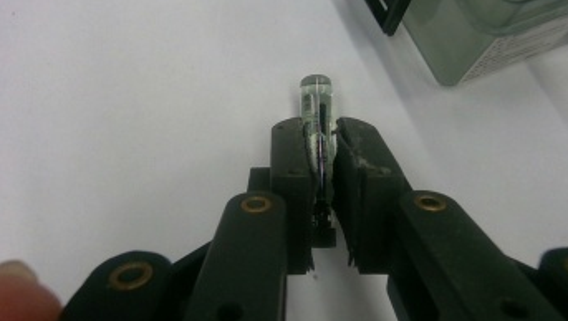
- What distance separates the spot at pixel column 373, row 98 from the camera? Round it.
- The spot at pixel column 373, row 98 sits about 0.12 m away.
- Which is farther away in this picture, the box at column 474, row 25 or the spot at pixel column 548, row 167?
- I think the spot at pixel column 548, row 167.
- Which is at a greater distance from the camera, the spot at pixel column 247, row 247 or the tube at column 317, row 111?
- The tube at column 317, row 111 is the more distant one.
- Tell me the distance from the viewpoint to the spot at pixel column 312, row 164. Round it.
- About 0.09 m from the camera.
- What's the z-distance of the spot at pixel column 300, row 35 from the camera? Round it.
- I'd estimate 0.13 m.
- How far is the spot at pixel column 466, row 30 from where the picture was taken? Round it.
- The depth is 0.10 m.
